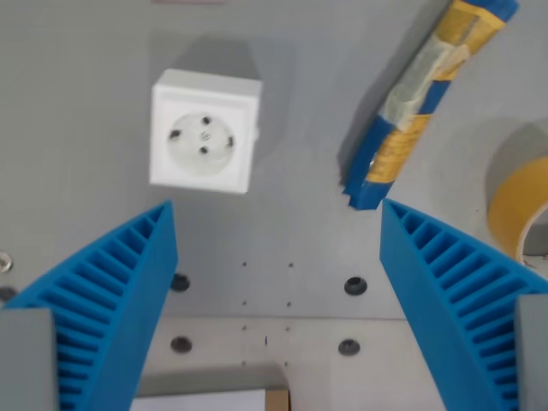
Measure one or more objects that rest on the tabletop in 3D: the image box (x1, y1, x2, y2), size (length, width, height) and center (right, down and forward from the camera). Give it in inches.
1. white power socket: [150, 69, 262, 194], [2.5, 2.4, 2.0], [-1.7, -1.9, 13.1] in

